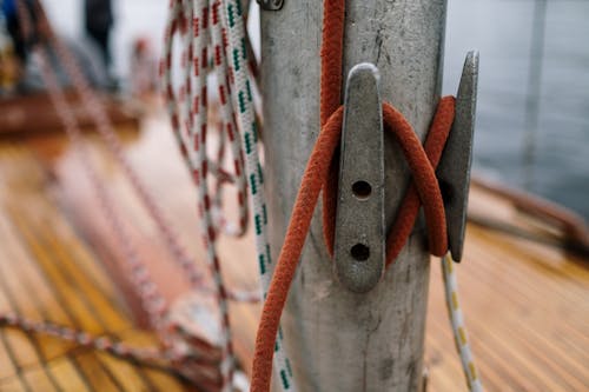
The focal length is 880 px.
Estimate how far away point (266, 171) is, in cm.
69.6
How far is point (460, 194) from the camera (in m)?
0.635
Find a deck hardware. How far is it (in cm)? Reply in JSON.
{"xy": [361, 185], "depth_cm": 60.0}
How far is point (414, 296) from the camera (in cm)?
67.1
